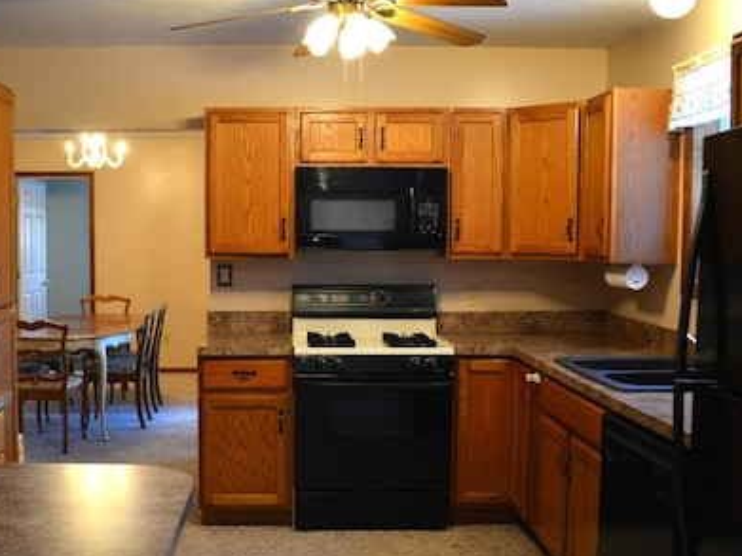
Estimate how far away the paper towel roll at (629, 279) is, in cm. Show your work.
Edge pixels: (604, 278), (649, 278)
True size ≈ 20.6 cm
Size in pixels = 649 - 604 = 45 px
Focal length ≈ 850 px
Depth = focal length · true size / size in pixels = 850 · 20.6 / 45 = 389.1 cm
